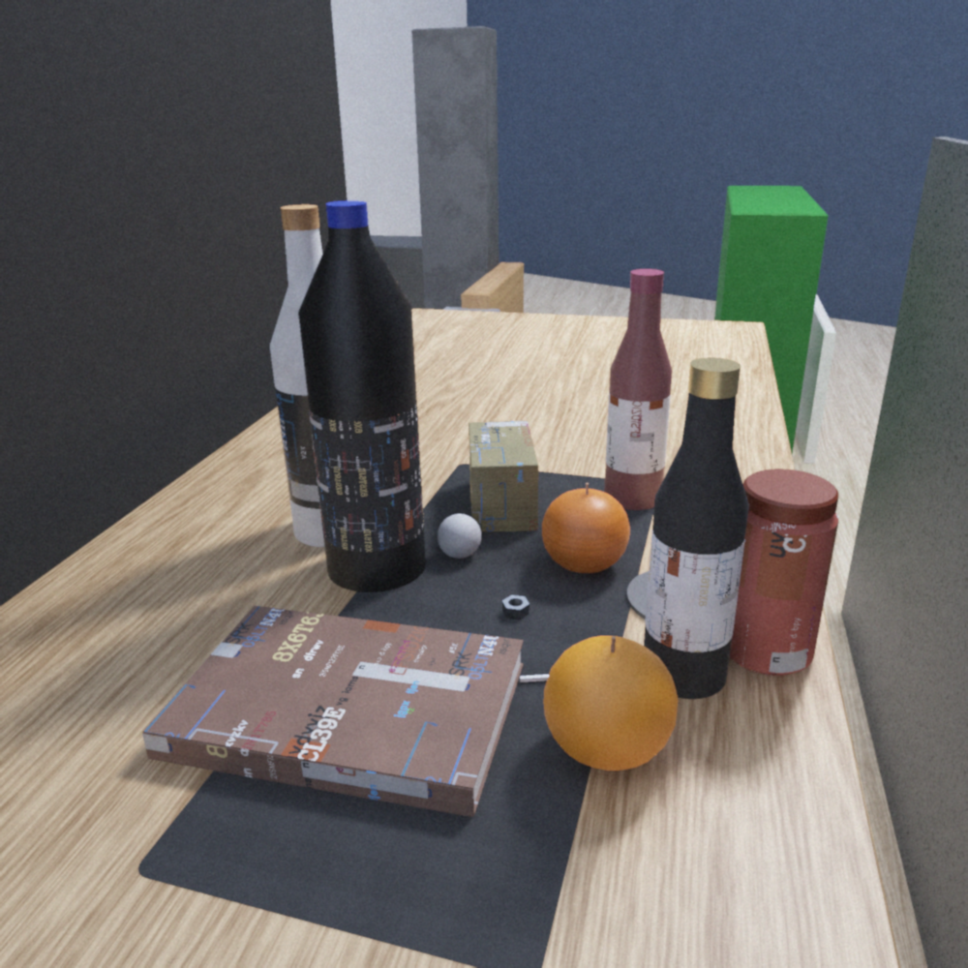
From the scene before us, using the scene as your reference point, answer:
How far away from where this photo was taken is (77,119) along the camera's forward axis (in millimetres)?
910

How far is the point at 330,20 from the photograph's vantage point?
147.9 cm

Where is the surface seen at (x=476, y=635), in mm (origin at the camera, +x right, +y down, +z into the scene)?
(-5, 111, 612)

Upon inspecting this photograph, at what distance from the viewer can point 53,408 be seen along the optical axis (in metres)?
0.91

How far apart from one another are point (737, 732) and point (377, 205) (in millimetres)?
4489

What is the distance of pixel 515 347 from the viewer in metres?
1.40

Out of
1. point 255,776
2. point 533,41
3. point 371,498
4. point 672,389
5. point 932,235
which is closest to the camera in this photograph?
point 255,776

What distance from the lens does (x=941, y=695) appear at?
3.485 ft

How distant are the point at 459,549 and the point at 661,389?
0.25 m

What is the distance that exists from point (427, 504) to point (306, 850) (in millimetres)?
436

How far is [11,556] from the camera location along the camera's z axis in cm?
87.2

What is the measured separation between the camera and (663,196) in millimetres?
4307

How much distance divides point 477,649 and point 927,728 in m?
0.81

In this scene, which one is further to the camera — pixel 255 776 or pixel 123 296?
pixel 123 296

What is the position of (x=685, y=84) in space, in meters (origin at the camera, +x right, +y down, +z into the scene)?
(0.980, -1.938, 4.040)

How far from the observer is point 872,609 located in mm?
1459

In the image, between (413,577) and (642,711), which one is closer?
(642,711)
